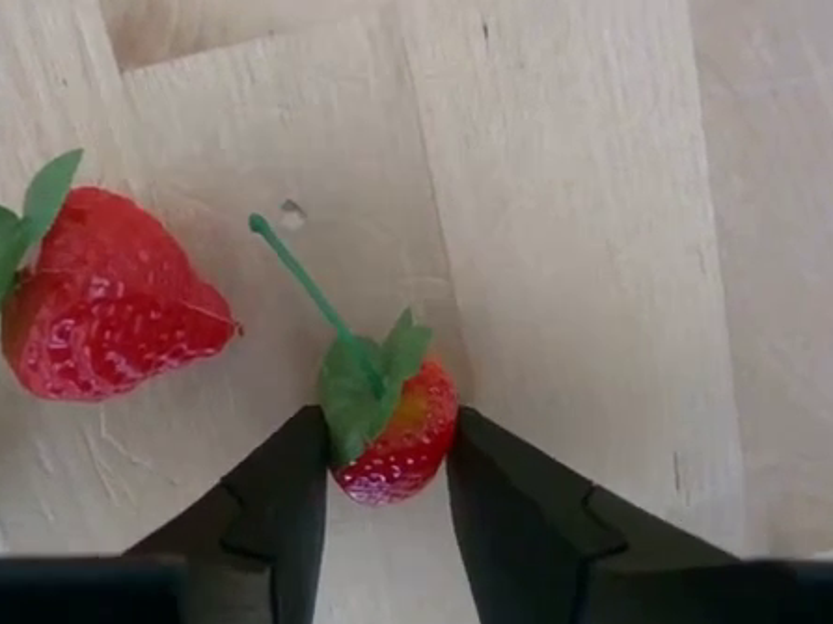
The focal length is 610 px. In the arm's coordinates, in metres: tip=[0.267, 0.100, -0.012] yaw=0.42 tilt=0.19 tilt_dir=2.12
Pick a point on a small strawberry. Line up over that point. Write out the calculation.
Small strawberry: pixel (390, 433)
Spot straight below the gripper: (392, 435)
Offset right in the image: about -0.002 m
Offset up in the image: about 0.006 m
Image right, in the arm's axes = (cos(yaw), sin(yaw)) = (cos(0.42), sin(0.42)) = (0.913, 0.408)
Image up, in the arm's axes = (-sin(yaw), cos(yaw)) = (-0.408, 0.913)
Move = offset right * image right + offset up * image up = -0.002 * (0.913, 0.408) + 0.006 * (-0.408, 0.913) = (-0.004, 0.005) m
Target = tip + move = (0.267, 0.100) + (-0.004, 0.005) = (0.263, 0.105) m
Distance to move = sqrt((-0.004)^2 + 0.005^2) = 0.006 m
Lined up to begin with (within 0.02 m)? 0.006 < 0.02, so yes
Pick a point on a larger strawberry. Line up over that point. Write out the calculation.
Larger strawberry: pixel (105, 295)
Spot straight below the gripper: (392, 435)
Offset right in the image: about -0.040 m
Offset up in the image: about 0.028 m
Image right, in the arm's axes = (cos(yaw), sin(yaw)) = (cos(0.42), sin(0.42)) = (0.913, 0.408)
Image up, in the arm's axes = (-sin(yaw), cos(yaw)) = (-0.408, 0.913)
Move = offset right * image right + offset up * image up = -0.040 * (0.913, 0.408) + 0.028 * (-0.408, 0.913) = (-0.048, 0.009) m
Target = tip + move = (0.267, 0.100) + (-0.048, 0.009) = (0.219, 0.109) m
Distance to move = sqrt((-0.048)^2 + 0.009^2) = 0.049 m
Lined up to begin with (within 0.02 m)? 0.049 >= 0.02, so no
